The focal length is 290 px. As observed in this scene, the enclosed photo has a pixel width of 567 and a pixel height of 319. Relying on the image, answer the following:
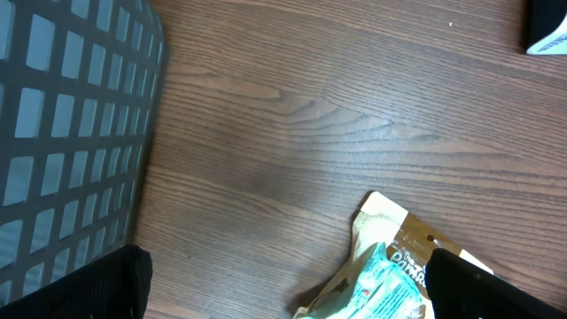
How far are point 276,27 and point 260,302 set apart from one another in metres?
0.324

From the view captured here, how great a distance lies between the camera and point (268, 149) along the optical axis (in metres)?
0.331

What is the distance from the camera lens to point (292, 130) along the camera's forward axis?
1.076 feet

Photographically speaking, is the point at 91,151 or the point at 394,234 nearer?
the point at 91,151

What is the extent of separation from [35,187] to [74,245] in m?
0.074

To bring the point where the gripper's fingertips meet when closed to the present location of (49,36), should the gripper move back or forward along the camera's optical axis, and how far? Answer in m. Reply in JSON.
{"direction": "forward", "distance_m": 0.056}

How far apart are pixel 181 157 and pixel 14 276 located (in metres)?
0.190

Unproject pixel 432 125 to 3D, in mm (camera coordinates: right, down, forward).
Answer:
(165, -39, 321)

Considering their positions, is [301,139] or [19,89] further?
[301,139]

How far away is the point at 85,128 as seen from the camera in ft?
0.659

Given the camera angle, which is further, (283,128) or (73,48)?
(283,128)

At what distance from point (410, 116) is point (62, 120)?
0.314 metres

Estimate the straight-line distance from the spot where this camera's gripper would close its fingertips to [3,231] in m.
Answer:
0.157

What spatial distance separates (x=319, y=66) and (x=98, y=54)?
0.690ft

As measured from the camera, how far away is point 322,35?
1.045 ft

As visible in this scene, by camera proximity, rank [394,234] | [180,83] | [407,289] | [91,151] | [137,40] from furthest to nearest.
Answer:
[180,83] > [394,234] > [407,289] > [137,40] > [91,151]

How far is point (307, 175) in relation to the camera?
332mm

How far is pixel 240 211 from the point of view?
33.9 cm

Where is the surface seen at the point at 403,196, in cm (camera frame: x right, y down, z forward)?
(13.5, 4.1, 32.9)

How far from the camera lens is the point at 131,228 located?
33.2 centimetres

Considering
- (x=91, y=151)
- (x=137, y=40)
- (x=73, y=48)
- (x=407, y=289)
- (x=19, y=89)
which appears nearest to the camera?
(x=19, y=89)

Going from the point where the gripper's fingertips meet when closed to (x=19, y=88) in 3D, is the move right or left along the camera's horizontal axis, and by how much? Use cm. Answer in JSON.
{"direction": "left", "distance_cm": 13.0}

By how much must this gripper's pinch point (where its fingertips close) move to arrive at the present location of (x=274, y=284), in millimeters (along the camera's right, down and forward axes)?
(-13, 116, 250)

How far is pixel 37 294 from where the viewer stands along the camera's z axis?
6.1 centimetres

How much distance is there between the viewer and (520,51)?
0.311 m

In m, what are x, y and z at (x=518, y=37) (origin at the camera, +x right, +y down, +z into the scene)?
(0.254, -0.133, 0.310)

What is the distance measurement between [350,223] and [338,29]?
220 millimetres
